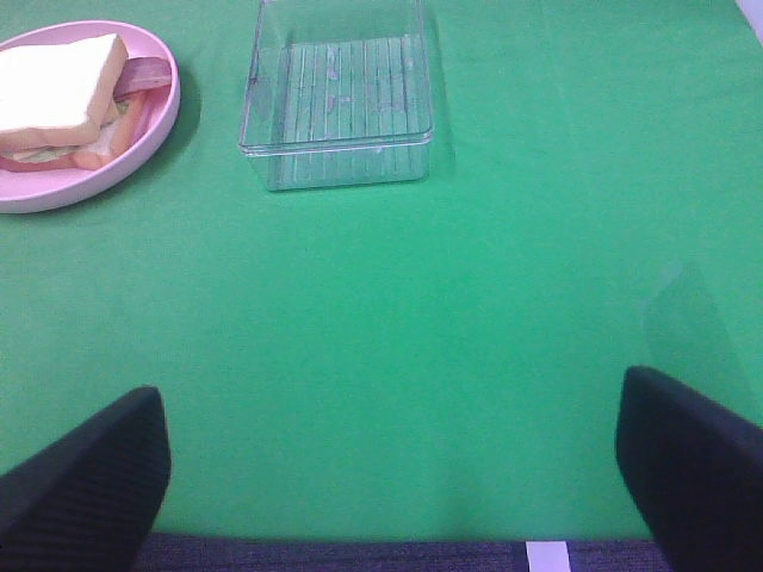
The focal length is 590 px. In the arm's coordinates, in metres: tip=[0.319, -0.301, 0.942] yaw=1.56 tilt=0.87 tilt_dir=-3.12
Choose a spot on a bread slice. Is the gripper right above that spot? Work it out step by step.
Bread slice: at (56, 88)
Spot straight below the gripper: (385, 526)
Error right in the image: about -0.244 m
Error up in the image: about 0.302 m
Image right, in the arm's axes = (cos(yaw), sin(yaw)) = (cos(1.56), sin(1.56)) = (0.011, 1.000)
Image up, in the arm's axes = (-sin(yaw), cos(yaw)) = (-1.000, 0.011)
Move = error right * image right + error up * image up = -0.244 * (0.011, 1.000) + 0.302 * (-1.000, 0.011) = (-0.305, -0.241) m
Target = tip + move = (0.319, -0.301) + (-0.305, -0.241) = (0.014, -0.542) m
Distance to move = sqrt((-0.305)^2 + (-0.241)^2) = 0.389 m
Lined up (within 0.02 m)? 0.389 >= 0.02, so no
